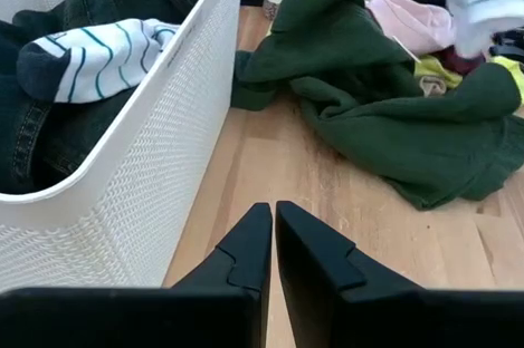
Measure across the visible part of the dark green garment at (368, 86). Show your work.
Physical size ~ 33.4 cm
Endpoints: (271, 32), (516, 169)
Size in the image = sqrt((516 - 271)**2 + (169 - 32)**2) = 281 px
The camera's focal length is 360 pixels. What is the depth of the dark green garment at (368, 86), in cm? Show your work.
Depth = focal length * physical size / size in the image = 360 * 33.4 / 281 = 42.8 cm
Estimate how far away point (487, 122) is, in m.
0.417
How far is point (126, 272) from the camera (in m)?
0.235
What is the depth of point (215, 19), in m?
0.308
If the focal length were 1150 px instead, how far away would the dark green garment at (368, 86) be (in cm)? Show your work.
Depth = focal length * physical size / size in the image = 1150 * 33.4 / 281 = 136.7 cm
